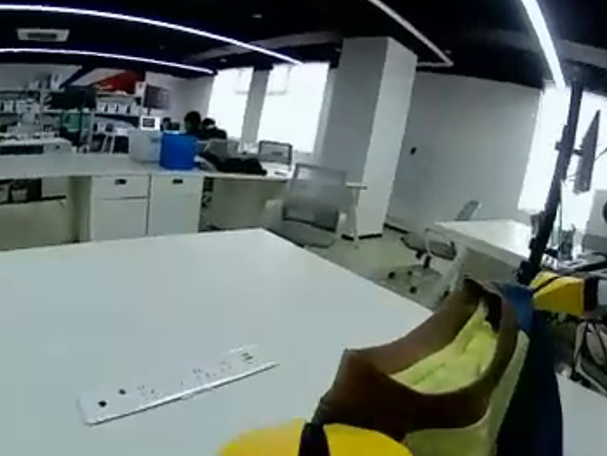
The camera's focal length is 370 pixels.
Q: Can you measure point column 133, row 423 to point column 89, row 319?
A. 10cm
B. 15cm
C. 41cm
D. 25cm
A: D
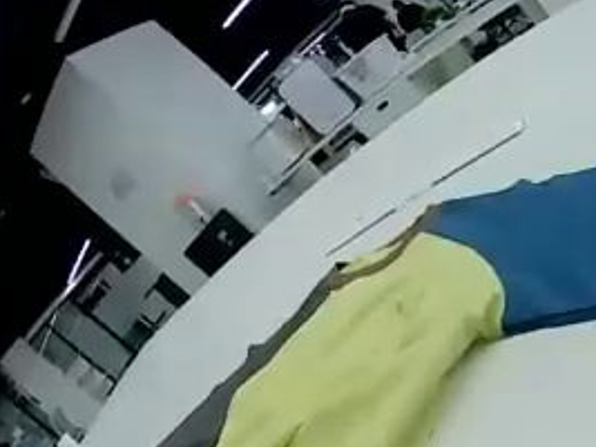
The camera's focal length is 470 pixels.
Q: Can you measure point column 516, row 235 to point column 273, row 356?
A. 14cm
B. 53cm
C. 27cm
D. 7cm
A: C
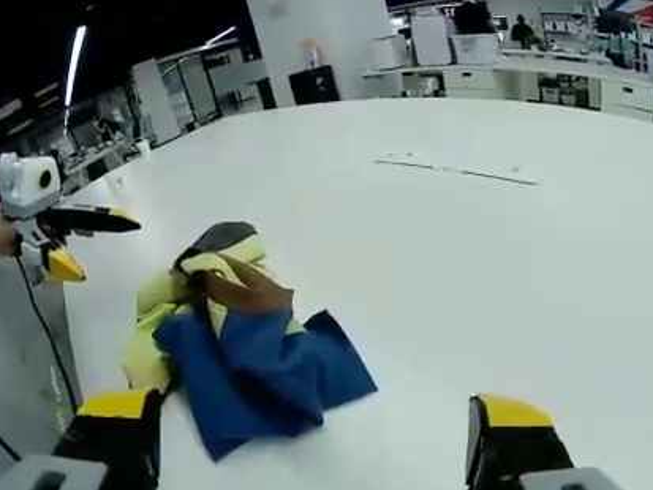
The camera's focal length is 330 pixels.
Q: Can you measure point column 188, row 231 to point column 279, row 340?
A. 18cm
B. 36cm
C. 9cm
D. 72cm
A: B
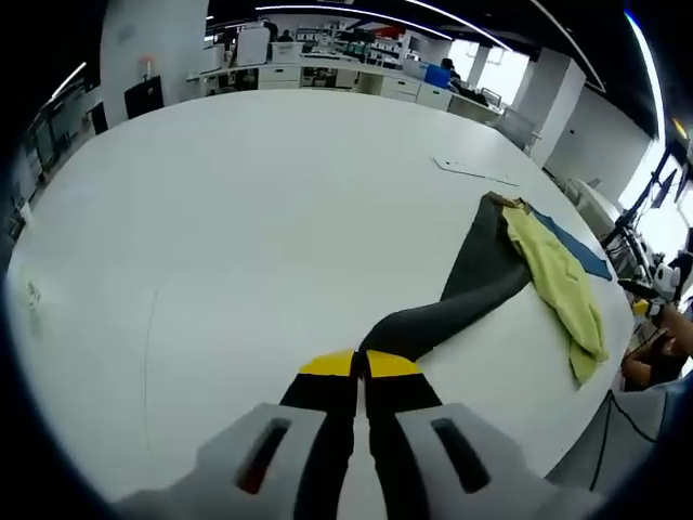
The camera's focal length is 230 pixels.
Q: Can you measure point column 337, row 281 to point column 283, row 173?
A. 42cm
B. 20cm
C. 185cm
D. 88cm
A: B
